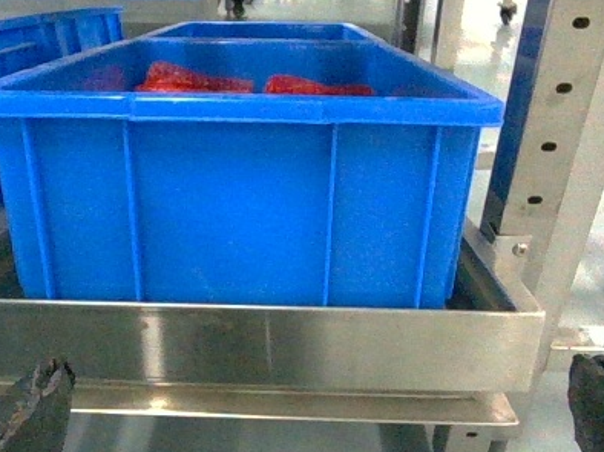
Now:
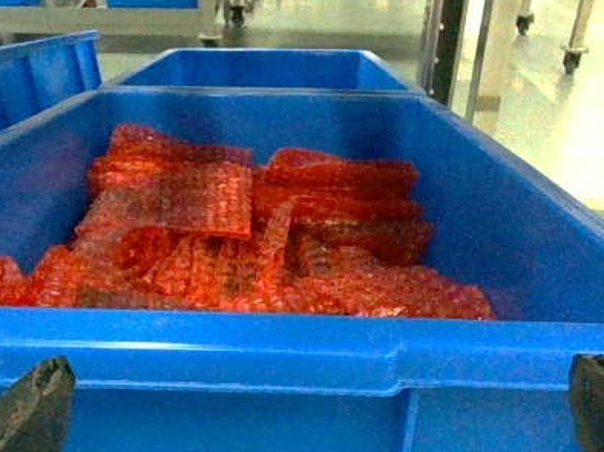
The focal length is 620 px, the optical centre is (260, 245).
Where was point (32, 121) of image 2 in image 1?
[99, 48]
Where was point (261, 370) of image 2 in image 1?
[259, 110]
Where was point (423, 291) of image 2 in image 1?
hidden
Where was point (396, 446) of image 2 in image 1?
[327, 165]
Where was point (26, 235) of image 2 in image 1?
hidden
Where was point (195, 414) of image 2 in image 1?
[225, 148]
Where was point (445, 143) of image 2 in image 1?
[392, 68]
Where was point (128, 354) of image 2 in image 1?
[195, 104]
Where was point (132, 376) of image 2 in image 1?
[197, 115]
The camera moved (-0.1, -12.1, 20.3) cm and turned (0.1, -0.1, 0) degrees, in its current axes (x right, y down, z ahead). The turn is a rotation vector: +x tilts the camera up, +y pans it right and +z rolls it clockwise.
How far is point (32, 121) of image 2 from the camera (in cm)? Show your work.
Same point in image 1: (99, 48)
Lens distortion: small
Corrected for the turn = (99, 48) rotated by (-0.1, 0.1, 0) degrees = (100, 49)
Parallax in y = 49 - 121 = -72 px
Pixels from centre = 49 - 245 = -196 px
Depth = (focal length * move down - pixels from centre * move ahead) / parallax = (620 * (-12.1) - (-196) * 20.3) / (-72) = (-7502 - (-3978.8)) / (-72) = -3523.2 / (-72) = 48.9 cm
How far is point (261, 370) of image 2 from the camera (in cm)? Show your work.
Same point in image 1: (259, 110)
Lens distortion: small
Corrected for the turn = (259, 110) rotated by (-0.1, 0.1, 0) degrees = (260, 111)
Parallax in y = 111 - 370 = -259 px
Pixels from centre = 111 - 245 = -134 px
Depth = (focal length * move down - pixels from centre * move ahead) / parallax = (620 * (-12.1) - (-134) * 20.3) / (-259) = (-7502 - (-2720.2)) / (-259) = -4781.8 / (-259) = 18.5 cm
